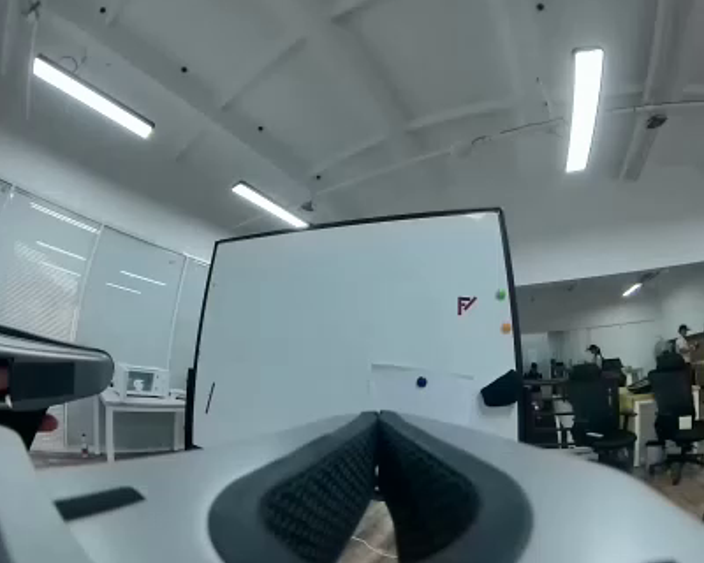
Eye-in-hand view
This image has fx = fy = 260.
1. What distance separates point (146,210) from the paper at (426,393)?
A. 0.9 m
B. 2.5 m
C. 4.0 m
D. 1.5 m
C. 4.0 m
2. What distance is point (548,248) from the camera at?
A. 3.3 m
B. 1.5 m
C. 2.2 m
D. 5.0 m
A. 3.3 m
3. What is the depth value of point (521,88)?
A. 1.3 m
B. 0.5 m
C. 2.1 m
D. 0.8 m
C. 2.1 m
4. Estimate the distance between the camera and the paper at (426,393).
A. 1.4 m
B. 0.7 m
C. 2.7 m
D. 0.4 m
B. 0.7 m
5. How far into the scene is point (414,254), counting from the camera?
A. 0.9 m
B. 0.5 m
A. 0.9 m
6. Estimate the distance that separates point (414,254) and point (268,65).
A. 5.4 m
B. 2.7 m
B. 2.7 m
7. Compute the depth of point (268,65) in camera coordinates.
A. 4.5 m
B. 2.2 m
B. 2.2 m
